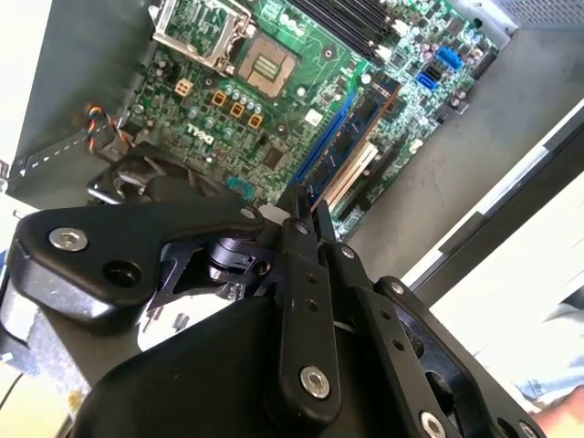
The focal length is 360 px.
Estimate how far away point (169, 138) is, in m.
0.34
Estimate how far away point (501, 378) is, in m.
0.75
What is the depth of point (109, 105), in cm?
29.8
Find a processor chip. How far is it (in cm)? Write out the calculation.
Position in the image: (268, 64)
Endpoints: (247, 53), (288, 80)
Apparent size = √((288 - 247)² + (80 - 53)²) = 49 px
True size ≈ 4.0 cm
Depth = focal length × true size / apparent size = 360 × 4.0 / 49 = 29.4 cm
